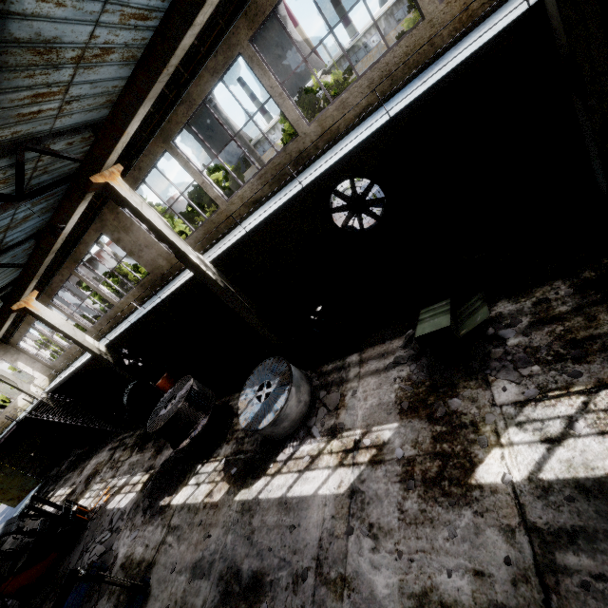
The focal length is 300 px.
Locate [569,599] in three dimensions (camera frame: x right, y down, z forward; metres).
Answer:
(2.87, 3.20, 3.29)

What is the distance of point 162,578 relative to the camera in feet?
24.5

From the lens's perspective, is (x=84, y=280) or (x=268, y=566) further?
(x=84, y=280)

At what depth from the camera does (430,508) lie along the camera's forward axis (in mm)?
4730

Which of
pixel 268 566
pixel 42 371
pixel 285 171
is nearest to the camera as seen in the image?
pixel 268 566

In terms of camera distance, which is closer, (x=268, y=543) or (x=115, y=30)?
(x=268, y=543)

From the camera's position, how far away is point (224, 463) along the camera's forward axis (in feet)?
29.5

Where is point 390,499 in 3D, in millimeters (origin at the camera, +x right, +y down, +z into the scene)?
(1491, 3349, 5215)

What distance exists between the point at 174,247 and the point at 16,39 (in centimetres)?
514

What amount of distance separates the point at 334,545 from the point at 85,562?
9.61 m

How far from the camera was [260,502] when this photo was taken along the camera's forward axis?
23.2 feet

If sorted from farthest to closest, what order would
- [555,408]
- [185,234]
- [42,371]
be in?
[185,234], [42,371], [555,408]

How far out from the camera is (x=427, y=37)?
24.8 ft

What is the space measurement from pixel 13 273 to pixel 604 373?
75.3 feet

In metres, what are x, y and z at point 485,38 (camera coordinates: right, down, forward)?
(3.46, -5.05, 5.79)

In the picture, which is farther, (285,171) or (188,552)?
(285,171)

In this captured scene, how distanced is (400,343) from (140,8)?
10381mm

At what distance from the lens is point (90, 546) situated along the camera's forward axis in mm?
10406

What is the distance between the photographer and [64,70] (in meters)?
7.17

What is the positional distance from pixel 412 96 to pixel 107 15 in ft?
23.1

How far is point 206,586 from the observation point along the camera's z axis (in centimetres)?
646

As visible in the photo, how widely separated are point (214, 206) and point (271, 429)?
2460 cm

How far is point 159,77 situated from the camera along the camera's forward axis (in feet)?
21.5
